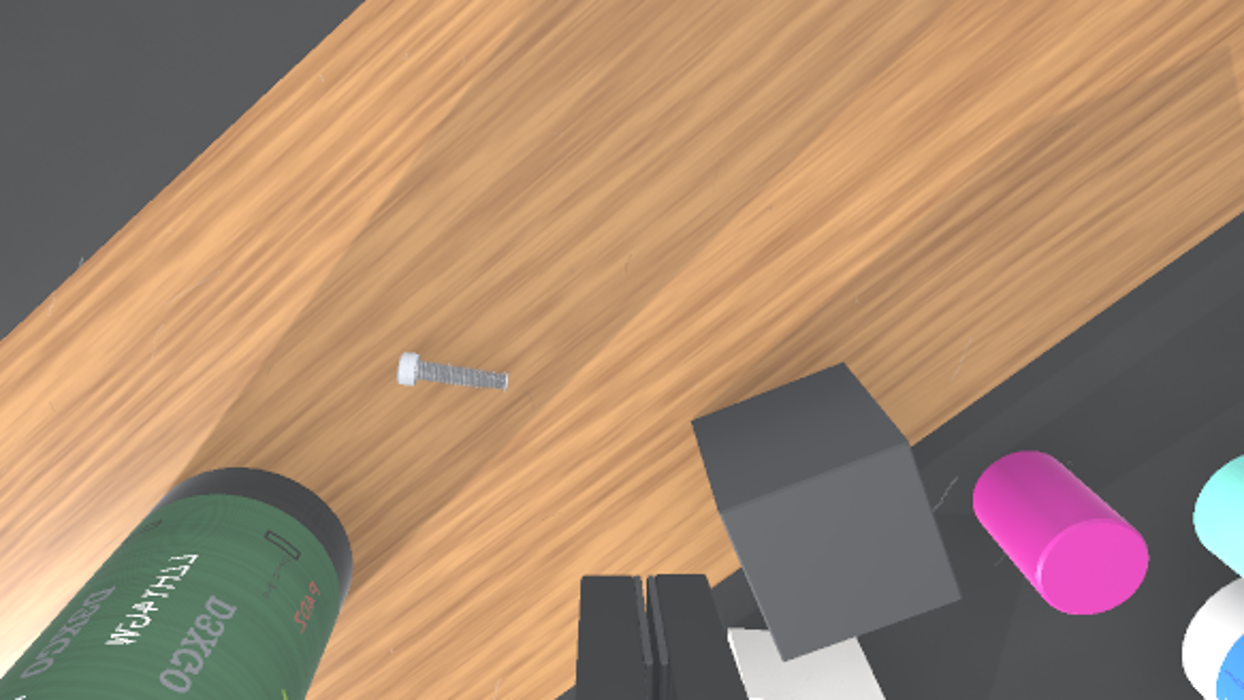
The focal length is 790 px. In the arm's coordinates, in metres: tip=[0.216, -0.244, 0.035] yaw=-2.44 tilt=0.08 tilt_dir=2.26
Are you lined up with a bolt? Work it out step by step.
Bolt: pixel (447, 374)
Where the gripper would land: (609, 338)
Gap right in the picture ~ -0.048 m
Gap up in the picture ~ -0.008 m
Picture right, in the arm's axes = (cos(yaw), sin(yaw)) = (cos(-2.44), sin(-2.44)) = (-0.764, -0.645)
Picture up, in the arm's axes = (-sin(yaw), cos(yaw)) = (0.645, -0.764)
Move = gap right * picture right + gap up * picture up = -0.048 * (-0.764, -0.645) + (-0.008) * (0.645, -0.764) = (0.032, 0.037) m
New position = tip + move = (0.216, -0.244) + (0.032, 0.037) = (0.248, -0.207) m
Distance to move = sqrt(0.032**2 + 0.037**2) = 0.049 m
Lined up (within 0.02 m)? 0.049 >= 0.02, so no
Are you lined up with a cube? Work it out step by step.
Cube: pixel (824, 511)
Where the gripper would land: (609, 338)
Gap right in the picture ~ 0.052 m
Gap up in the picture ~ -0.027 m
Picture right, in the arm's axes = (cos(yaw), sin(yaw)) = (cos(-2.44), sin(-2.44)) = (-0.764, -0.645)
Picture up, in the arm's axes = (-sin(yaw), cos(yaw)) = (0.645, -0.764)
Move = gap right * picture right + gap up * picture up = 0.052 * (-0.764, -0.645) + (-0.027) * (0.645, -0.764) = (-0.057, -0.013) m
New position = tip + move = (0.216, -0.244) + (-0.057, -0.013) = (0.159, -0.257) m
Distance to move = sqrt((-0.057)**2 + (-0.013)**2) = 0.058 m
Lined up (within 0.02 m)? 0.058 >= 0.02, so no
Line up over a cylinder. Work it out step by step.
Cylinder: pixel (1059, 534)
Where the gripper would land: (609, 338)
Gap right in the picture ~ 0.121 m
Gap up in the picture ~ -0.044 m
Picture right, in the arm's axes = (cos(yaw), sin(yaw)) = (cos(-2.44), sin(-2.44)) = (-0.764, -0.645)
Picture up, in the arm's axes = (-sin(yaw), cos(yaw)) = (0.645, -0.764)
Move = gap right * picture right + gap up * picture up = 0.121 * (-0.764, -0.645) + (-0.044) * (0.645, -0.764) = (-0.121, -0.044) m
New position = tip + move = (0.216, -0.244) + (-0.121, -0.044) = (0.095, -0.288) m
Distance to move = sqrt((-0.121)**2 + (-0.044)**2) = 0.129 m
Lined up before moving (within 0.02 m)? 0.129 >= 0.02, so no
